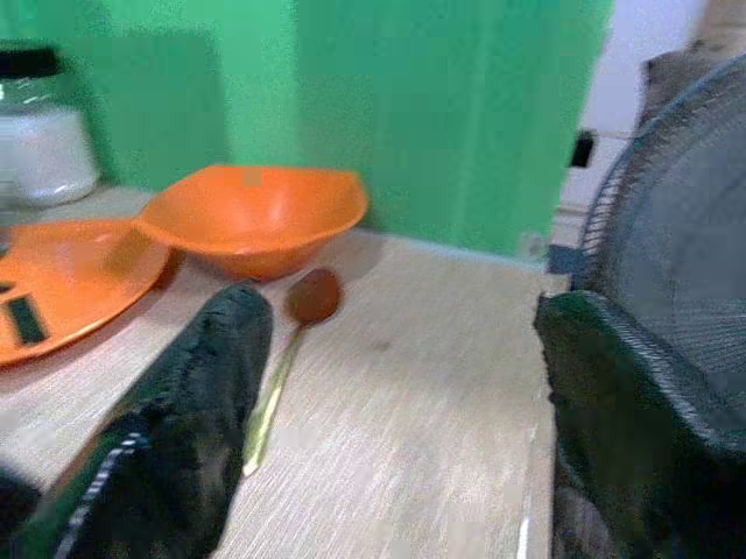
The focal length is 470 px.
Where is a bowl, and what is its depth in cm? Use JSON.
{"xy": [254, 220], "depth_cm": 45.9}
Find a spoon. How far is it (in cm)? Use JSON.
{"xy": [311, 299], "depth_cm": 38.2}
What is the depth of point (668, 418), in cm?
6.1
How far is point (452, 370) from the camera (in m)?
0.327
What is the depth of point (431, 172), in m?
0.441
